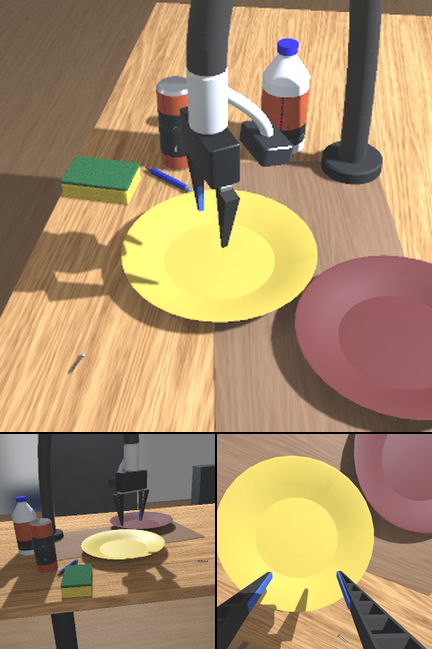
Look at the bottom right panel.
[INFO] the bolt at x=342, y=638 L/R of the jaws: Right.
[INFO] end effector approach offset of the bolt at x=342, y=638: 73 mm.
